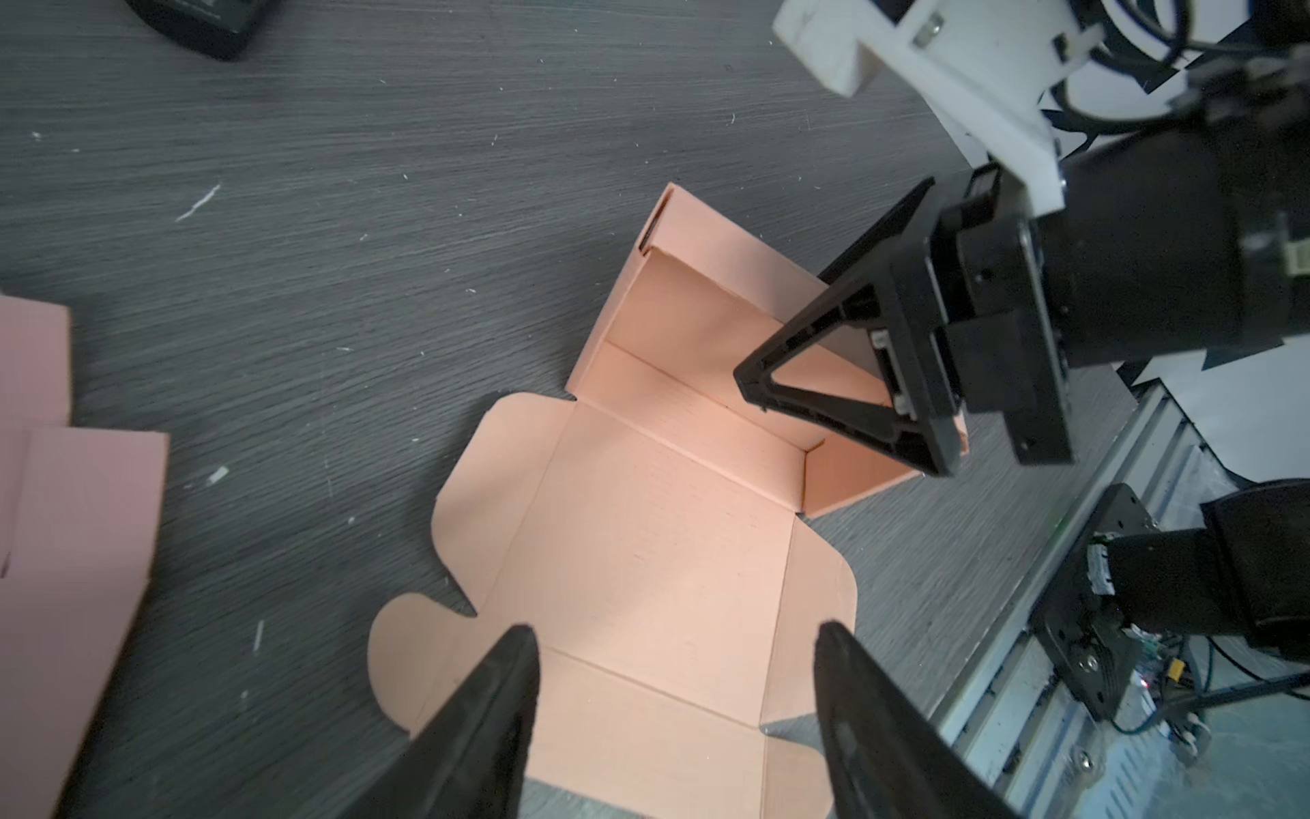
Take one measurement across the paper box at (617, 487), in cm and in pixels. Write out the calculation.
Physical span ~ 21.5 cm
Endpoints: (474, 435), (850, 571)
Span in pixels = sqrt((850 - 474)**2 + (571 - 435)**2) = 400 px
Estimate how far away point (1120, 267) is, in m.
0.113
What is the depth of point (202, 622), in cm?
15.6
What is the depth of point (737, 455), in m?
0.261
